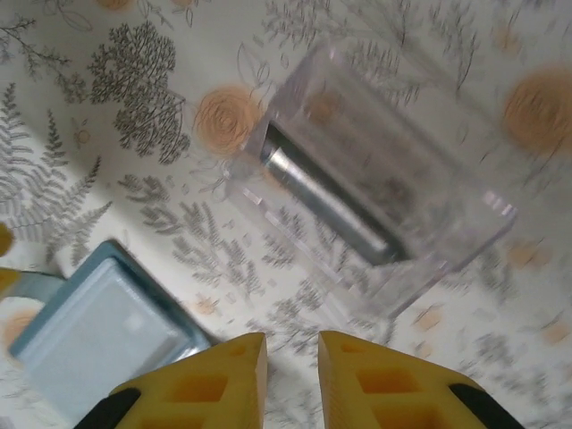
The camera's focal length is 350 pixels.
the card holder at pixel column 99, row 332 distance to camera (inches) = 8.2
distant one of the spot at column 473, row 388, the spot at column 400, row 46 = spot at column 400, row 46
the tray at pixel column 375, row 179 camera distance (inches) = 7.7
est. distance the card holder at pixel column 99, row 332 to the tray at pixel column 375, row 179 (inches) = 7.4
distance from camera to the spot at column 243, row 125 (inches) = 7.9
estimated depth of the spot at column 32, row 33 (inches) = 8.3
